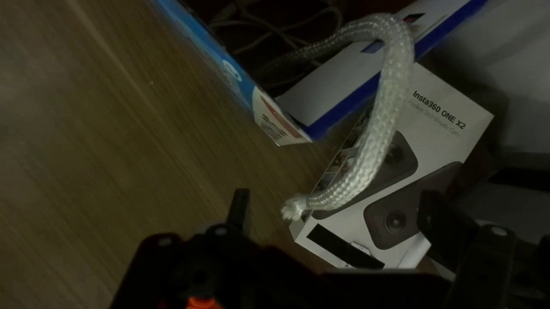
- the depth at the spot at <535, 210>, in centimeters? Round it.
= 29
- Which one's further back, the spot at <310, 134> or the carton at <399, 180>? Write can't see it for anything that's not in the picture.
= carton at <399, 180>
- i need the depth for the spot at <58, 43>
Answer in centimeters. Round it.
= 36
